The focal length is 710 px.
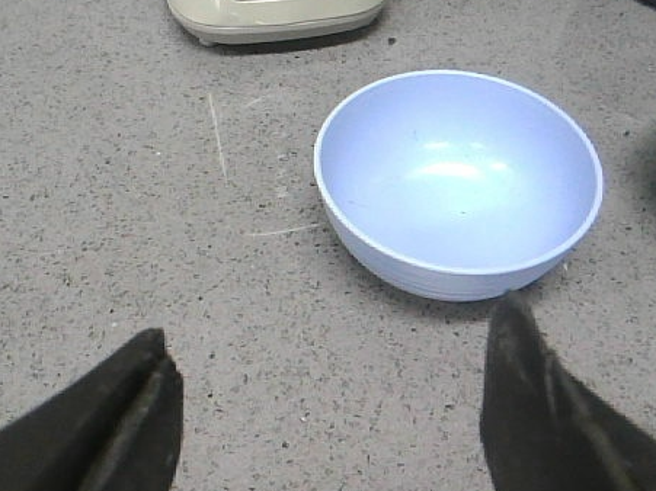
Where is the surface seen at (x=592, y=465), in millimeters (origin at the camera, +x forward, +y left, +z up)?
(80, -29, -25)

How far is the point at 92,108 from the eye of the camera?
0.435 m

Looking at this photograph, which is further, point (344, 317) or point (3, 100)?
point (3, 100)

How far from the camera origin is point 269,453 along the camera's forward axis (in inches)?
11.81

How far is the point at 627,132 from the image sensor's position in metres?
0.425

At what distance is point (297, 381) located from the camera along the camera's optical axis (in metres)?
0.321

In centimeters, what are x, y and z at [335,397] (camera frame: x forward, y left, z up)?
(31.6, -0.3, -6.7)

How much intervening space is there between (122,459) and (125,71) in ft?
1.334

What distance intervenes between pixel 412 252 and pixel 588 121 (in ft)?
0.516

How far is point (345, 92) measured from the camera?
448mm

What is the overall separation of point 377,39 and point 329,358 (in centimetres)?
24.7

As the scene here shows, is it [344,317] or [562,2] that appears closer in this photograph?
[344,317]

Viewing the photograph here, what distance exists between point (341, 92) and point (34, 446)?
39.2 cm

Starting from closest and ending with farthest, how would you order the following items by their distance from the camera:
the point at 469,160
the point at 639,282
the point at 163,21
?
the point at 639,282 < the point at 469,160 < the point at 163,21

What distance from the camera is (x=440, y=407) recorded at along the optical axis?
1.028 ft

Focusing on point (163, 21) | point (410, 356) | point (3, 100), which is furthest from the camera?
point (163, 21)

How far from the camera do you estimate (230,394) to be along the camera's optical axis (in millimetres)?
317

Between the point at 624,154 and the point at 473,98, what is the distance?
0.349ft

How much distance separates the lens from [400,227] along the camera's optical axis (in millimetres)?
371

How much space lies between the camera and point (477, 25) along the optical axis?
493 millimetres

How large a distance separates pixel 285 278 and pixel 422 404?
0.093m

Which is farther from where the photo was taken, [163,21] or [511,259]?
[163,21]

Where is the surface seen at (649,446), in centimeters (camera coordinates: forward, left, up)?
(8.3, -3.7, -2.3)
